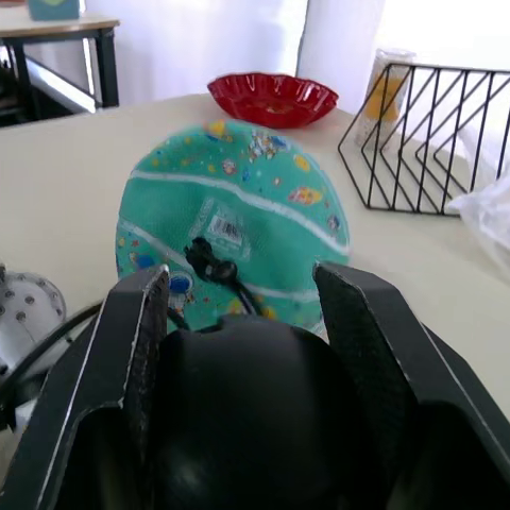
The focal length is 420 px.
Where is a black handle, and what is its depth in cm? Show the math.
Location: (223, 270)
Edge pixels: (187, 246), (259, 304)
Size in the image = √((259 - 187)² + (304 - 246)²) = 92 px
Real size ≈ 6.1 cm
Distance = focal length × real size / size in the image = 420 × 6.1 / 92 = 27.8 cm
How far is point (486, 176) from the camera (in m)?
0.58
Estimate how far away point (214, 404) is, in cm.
6.8
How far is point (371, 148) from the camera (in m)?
0.66
